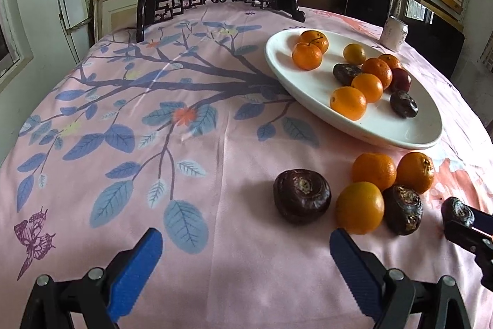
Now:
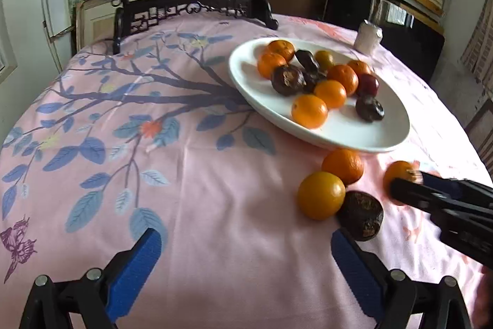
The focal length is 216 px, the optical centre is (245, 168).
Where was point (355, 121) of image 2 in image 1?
[390, 116]
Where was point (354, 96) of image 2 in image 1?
[388, 91]
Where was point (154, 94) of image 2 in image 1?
[185, 81]
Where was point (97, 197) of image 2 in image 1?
[126, 187]
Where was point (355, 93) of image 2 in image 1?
[389, 88]
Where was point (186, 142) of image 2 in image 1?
[225, 131]
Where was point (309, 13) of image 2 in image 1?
[330, 6]
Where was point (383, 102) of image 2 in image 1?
[416, 98]
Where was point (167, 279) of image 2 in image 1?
[209, 277]
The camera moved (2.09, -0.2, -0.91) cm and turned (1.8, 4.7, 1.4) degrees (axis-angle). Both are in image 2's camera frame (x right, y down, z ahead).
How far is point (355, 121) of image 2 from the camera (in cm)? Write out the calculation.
Match in image 1: (390, 116)
Lens distortion: too large to triangulate
Estimated depth ~ 24.0 cm
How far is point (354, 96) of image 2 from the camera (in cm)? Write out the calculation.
Match in image 1: (388, 91)
Lens distortion: too large to triangulate
Estimated depth ~ 27.5 cm
